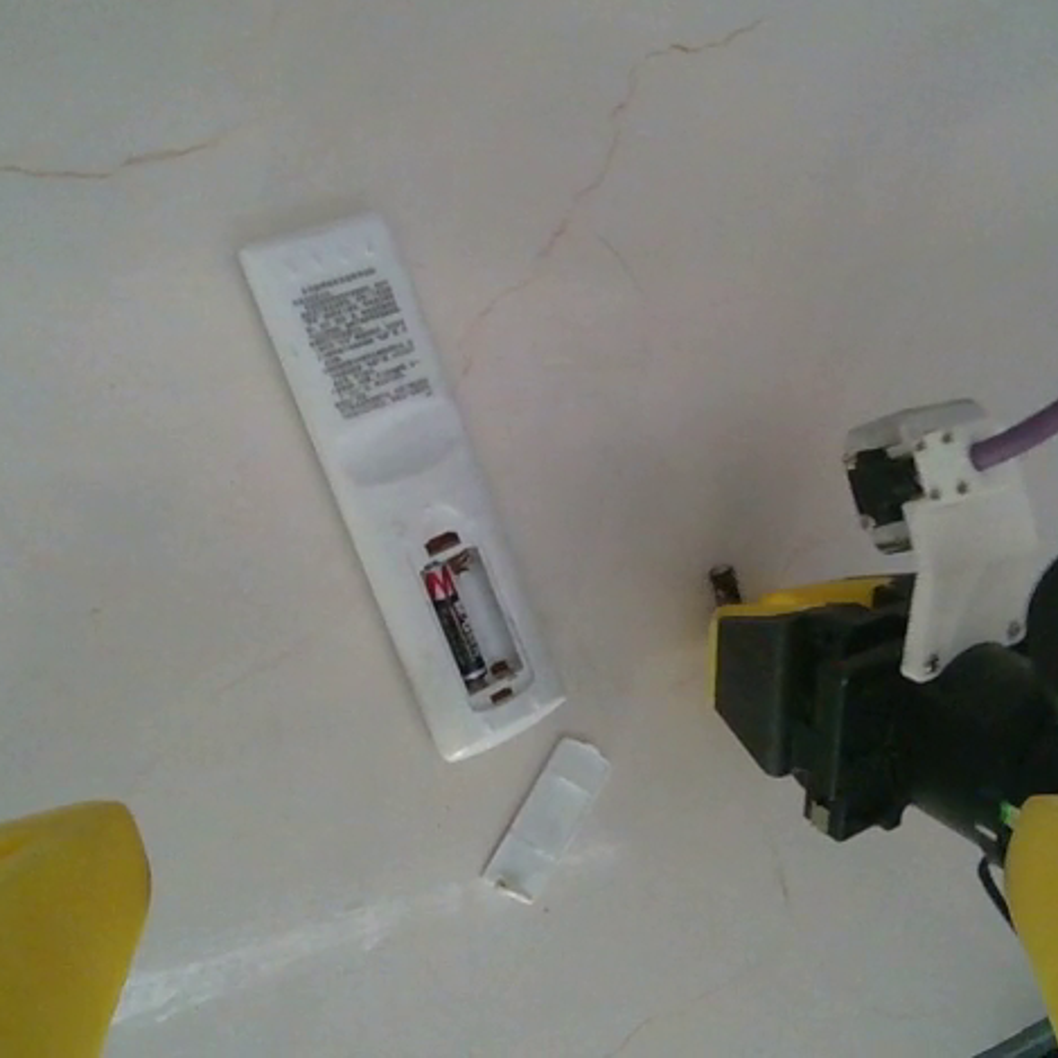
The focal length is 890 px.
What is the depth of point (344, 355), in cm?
27.8
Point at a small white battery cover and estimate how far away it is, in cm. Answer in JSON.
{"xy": [549, 817], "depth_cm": 32.9}
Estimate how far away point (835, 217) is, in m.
0.39
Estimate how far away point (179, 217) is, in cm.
27.3
